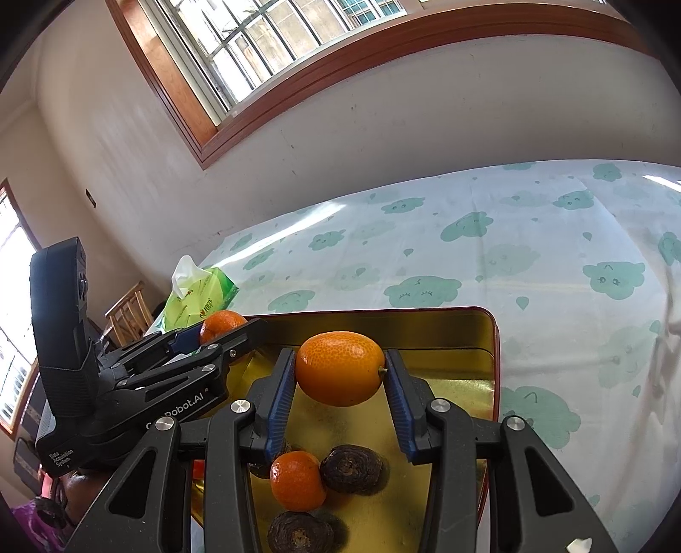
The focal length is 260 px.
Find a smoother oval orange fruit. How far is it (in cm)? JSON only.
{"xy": [341, 368], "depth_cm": 10.4}
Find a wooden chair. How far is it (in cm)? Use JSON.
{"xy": [128, 311], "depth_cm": 102.6}
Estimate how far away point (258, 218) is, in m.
0.820
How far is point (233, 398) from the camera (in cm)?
23.5
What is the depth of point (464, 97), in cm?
34.0
